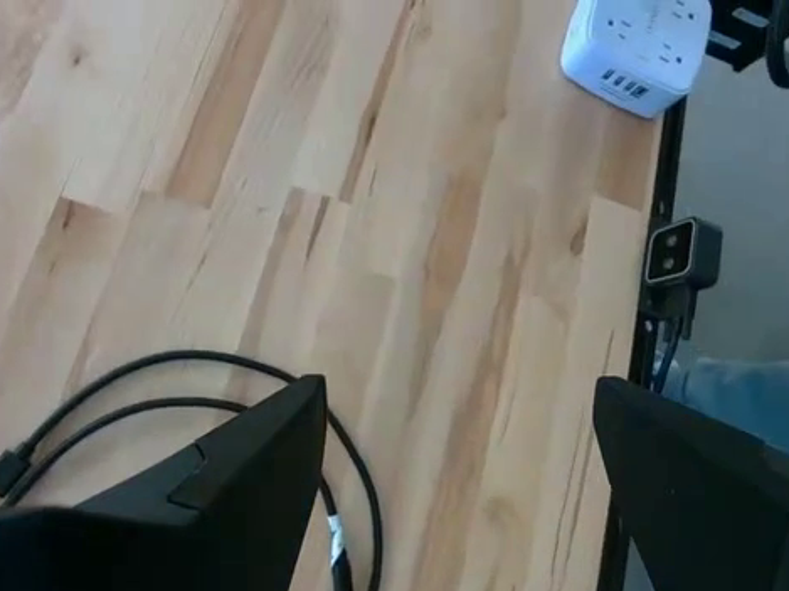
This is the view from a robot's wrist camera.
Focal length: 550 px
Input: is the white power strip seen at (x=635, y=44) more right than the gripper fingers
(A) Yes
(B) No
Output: A
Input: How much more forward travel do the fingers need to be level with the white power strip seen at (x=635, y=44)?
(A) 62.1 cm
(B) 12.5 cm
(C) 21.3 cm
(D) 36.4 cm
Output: D
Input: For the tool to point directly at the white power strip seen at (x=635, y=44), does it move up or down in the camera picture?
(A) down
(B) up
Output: B
